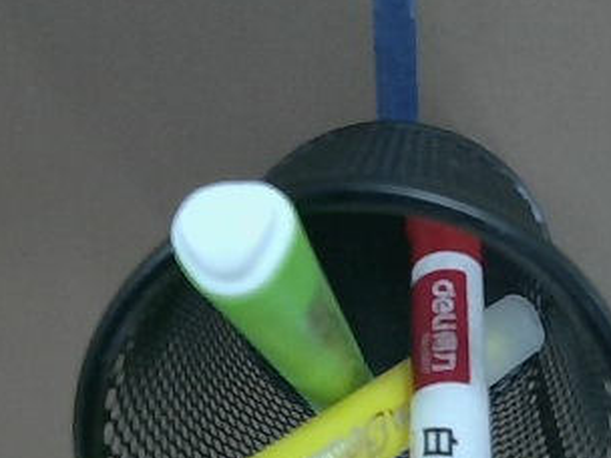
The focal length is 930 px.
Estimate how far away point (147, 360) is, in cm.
15.5
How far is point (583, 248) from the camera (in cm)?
22.9
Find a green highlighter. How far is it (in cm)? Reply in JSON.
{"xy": [240, 242], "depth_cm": 10.8}
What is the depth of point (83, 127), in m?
0.224
